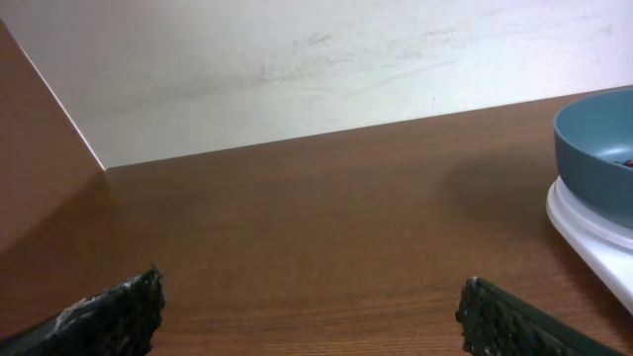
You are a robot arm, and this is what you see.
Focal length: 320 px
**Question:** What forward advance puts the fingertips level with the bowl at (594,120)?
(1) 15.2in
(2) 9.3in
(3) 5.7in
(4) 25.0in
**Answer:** 2

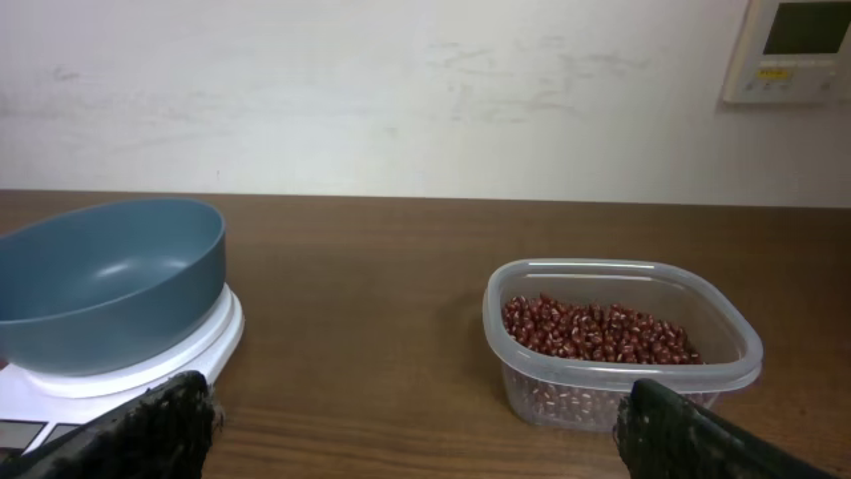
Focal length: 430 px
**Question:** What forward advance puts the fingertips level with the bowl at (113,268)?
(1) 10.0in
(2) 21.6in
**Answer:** 1

